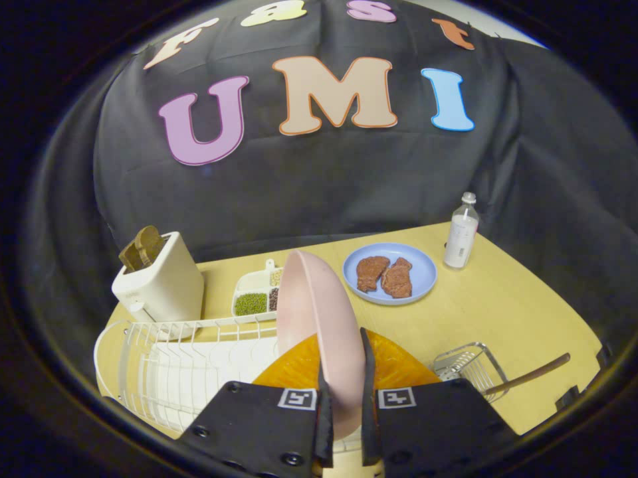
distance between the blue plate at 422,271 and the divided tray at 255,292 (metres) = 0.348
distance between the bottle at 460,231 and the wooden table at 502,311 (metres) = 0.209
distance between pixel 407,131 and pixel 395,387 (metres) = 0.681
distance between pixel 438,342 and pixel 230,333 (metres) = 0.350
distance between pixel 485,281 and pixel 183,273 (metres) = 0.624
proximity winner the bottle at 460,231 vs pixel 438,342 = pixel 438,342
